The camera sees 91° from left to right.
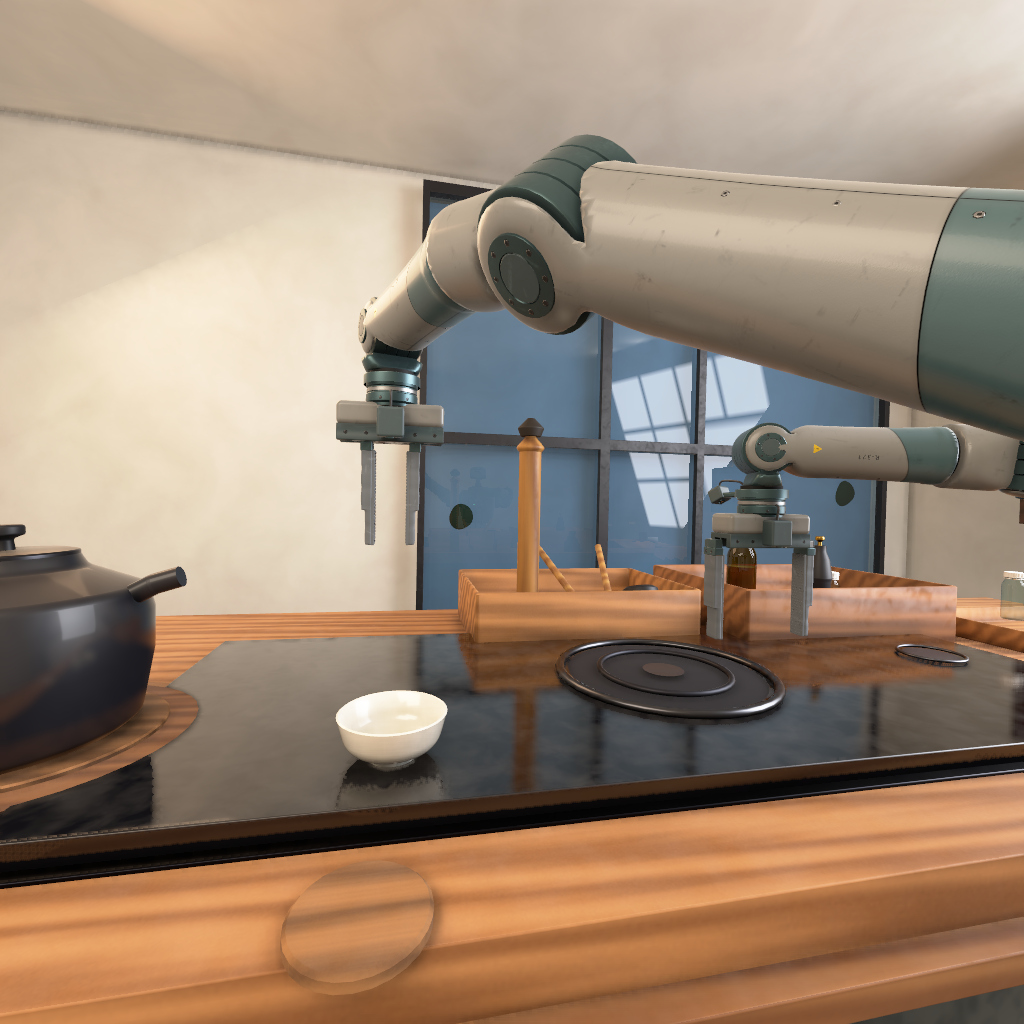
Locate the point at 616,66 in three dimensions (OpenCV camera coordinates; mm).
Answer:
(355, -1515, 1708)

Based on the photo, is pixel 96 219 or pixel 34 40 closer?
pixel 34 40

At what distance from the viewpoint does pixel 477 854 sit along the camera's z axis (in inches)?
17.97

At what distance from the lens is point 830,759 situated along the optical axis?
1.925 feet

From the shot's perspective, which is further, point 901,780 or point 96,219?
point 96,219

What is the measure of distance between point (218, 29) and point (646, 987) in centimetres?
249.3

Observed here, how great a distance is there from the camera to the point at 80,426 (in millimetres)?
2039

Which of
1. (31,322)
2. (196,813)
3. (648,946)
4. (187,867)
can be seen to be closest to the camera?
(648,946)

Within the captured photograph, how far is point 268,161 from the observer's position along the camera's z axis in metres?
2.157

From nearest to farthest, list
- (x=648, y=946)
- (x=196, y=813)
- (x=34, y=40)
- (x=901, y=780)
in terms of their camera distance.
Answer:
(x=648, y=946), (x=196, y=813), (x=901, y=780), (x=34, y=40)

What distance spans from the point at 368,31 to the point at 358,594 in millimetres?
2034

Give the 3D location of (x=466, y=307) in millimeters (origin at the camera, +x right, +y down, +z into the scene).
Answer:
(-39, -174, 428)

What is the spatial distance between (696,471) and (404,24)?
204.6cm

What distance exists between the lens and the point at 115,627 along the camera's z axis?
22.65 inches

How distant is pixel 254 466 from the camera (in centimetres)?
217.4

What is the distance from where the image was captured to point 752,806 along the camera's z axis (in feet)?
1.767

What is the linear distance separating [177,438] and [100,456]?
29.5cm

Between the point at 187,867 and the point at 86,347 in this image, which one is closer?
the point at 187,867

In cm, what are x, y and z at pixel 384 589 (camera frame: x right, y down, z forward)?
(-58.3, 35.4, 229.6)

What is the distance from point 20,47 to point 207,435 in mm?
1359

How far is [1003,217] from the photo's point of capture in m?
0.194

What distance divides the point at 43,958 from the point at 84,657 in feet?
0.936

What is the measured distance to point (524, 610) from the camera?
1.060 m
